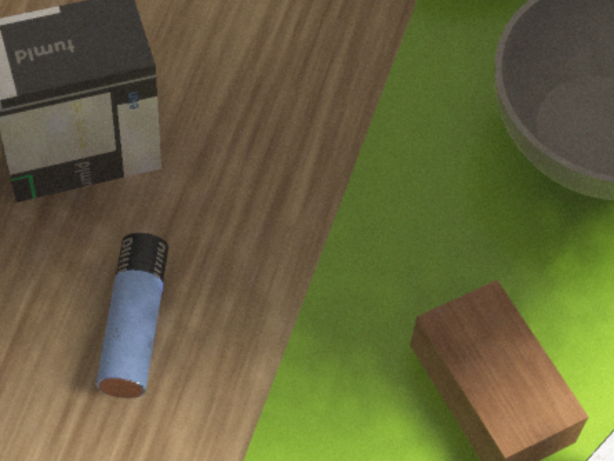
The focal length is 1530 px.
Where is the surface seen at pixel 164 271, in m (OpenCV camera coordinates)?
(-0.062, 0.018, 0.670)

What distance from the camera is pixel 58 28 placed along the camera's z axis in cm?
64.6

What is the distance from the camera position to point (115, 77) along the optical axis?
2.094 feet

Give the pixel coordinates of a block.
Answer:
[497,380]

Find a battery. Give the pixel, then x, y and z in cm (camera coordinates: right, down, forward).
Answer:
[133, 316], at (-7.3, 3.6, 64.7)

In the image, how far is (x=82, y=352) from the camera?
0.661 metres

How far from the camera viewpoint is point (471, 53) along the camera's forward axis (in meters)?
0.749

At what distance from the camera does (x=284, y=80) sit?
29.07 inches

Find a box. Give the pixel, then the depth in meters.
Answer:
(72, 94), 0.639 meters

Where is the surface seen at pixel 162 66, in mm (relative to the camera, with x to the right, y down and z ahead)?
(-70, -79, 739)

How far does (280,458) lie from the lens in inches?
25.15

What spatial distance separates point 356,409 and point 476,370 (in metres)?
0.055

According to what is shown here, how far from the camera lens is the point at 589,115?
2.393ft

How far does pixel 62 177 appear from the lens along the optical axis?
2.263 feet
